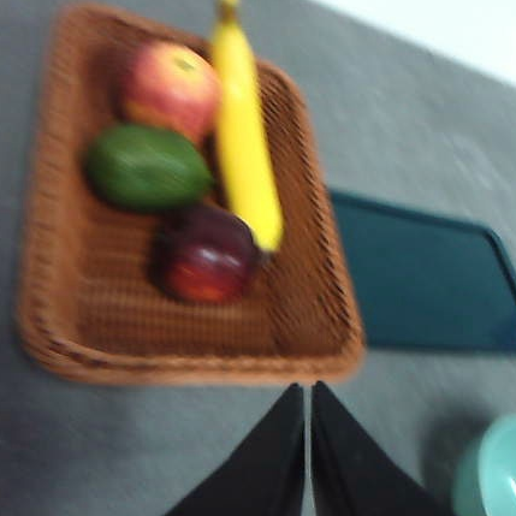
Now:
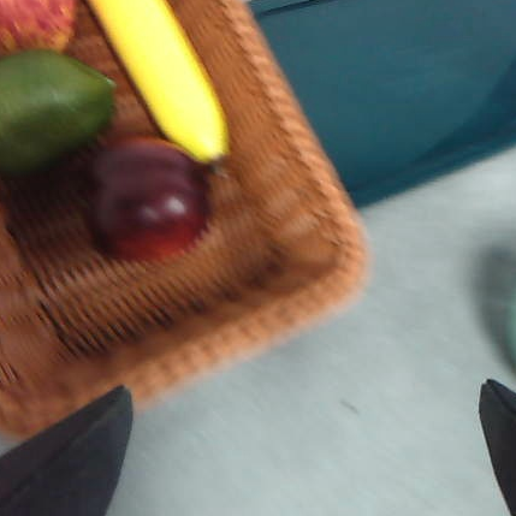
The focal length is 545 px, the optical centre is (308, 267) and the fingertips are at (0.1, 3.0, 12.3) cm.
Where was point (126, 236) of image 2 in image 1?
[189, 265]
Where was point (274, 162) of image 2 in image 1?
[307, 271]
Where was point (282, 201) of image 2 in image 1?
[302, 301]
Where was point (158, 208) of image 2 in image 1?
[225, 252]
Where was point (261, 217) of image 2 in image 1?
[276, 313]
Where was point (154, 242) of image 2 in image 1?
[205, 280]
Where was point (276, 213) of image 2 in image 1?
[291, 311]
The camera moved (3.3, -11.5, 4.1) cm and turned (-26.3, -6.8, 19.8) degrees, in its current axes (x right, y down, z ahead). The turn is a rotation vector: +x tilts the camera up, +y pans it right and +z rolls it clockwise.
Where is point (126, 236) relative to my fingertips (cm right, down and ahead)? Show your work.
Match in image 1: (189, 265)
Lens distortion: small
Corrected for the turn = (189, 265) rotated by (26.3, 6.8, -19.8) degrees = (208, 38)
Shift in y = 38 - 236 = -198 px
Pixels from centre = 38 - 267 = -229 px
Depth = (focal length · move down - pixels from centre · move ahead) / shift = (545 · (-11.5) - (-229) · 4.1) / (-198) = (-6267.5 - (-938.9)) / (-198) = -5328.6 / (-198) = 26.9 cm
Right of the camera = (x - centre x) · depth / focal length = (126 - 308) · 26.9 / 545 = -9.0 cm
Down from the camera = (y - centre y) · depth / focal length = (236 - 267) · 26.9 / 545 = -1.5 cm
From the fingertips = (right, down, depth) - fingertips = (-9.0, -1.5, 26.9) - (0.1, 3.0, 12.3) = (-9.1, -4.5, 14.6) cm
Would closing now pinch that exact spot? no
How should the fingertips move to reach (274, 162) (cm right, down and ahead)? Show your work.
Match in image 1: (307, 271)
Lens distortion: small
Corrected for the turn = (307, 271) rotated by (26.3, 6.8, -19.8) degrees = (330, -5)
Shift in y = -5 - 162 = -167 px
Pixels from centre = -5 - 267 = -272 px
Depth = (focal length · move down - pixels from centre · move ahead) / shift = (545 · (-11.5) - (-272) · 4.1) / (-167) = (-6267.5 - (-1115.2)) / (-167) = -5152.3 / (-167) = 30.9 cm
Right of the camera = (x - centre x) · depth / focal length = (274 - 308) · 30.9 / 545 = -1.9 cm
Down from the camera = (y - centre y) · depth / focal length = (162 - 267) · 30.9 / 545 = -6.0 cm
From the fingertips = (right, down, depth) - fingertips = (-1.9, -6.0, 30.9) - (0.1, 3.0, 12.3) = (-2.0, -9.0, 18.6) cm
Would closing now pinch that exact spot? no
